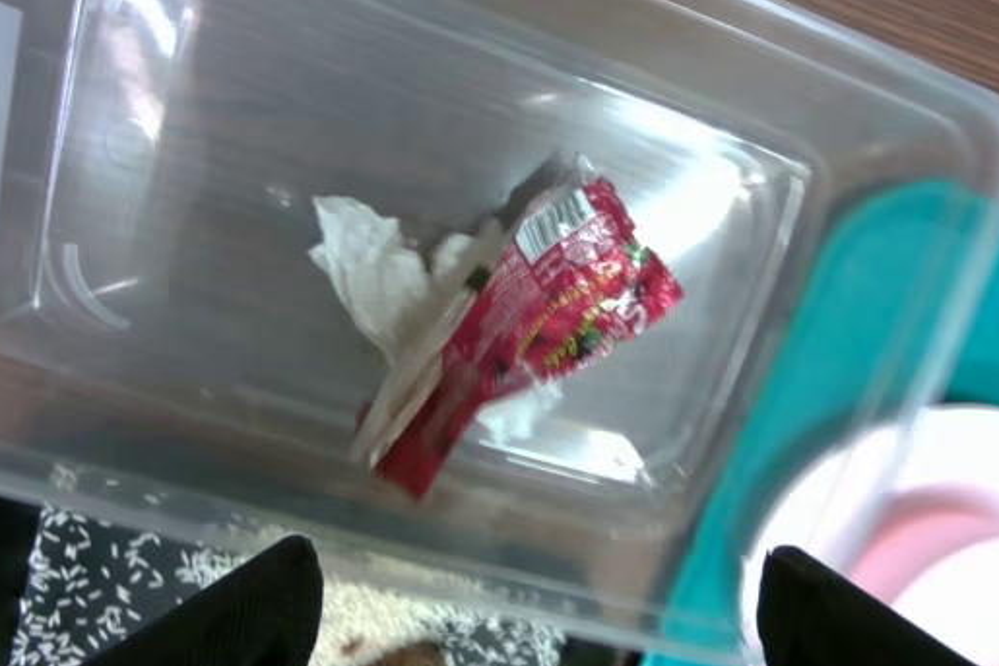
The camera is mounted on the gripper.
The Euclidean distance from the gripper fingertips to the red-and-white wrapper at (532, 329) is 5.3in.
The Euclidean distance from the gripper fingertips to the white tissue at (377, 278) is 7.1in.
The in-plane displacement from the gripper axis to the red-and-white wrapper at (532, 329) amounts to 0.1in to the left and 0.8in down.
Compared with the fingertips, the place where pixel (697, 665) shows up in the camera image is lower.
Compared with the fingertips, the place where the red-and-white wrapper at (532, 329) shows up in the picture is higher.
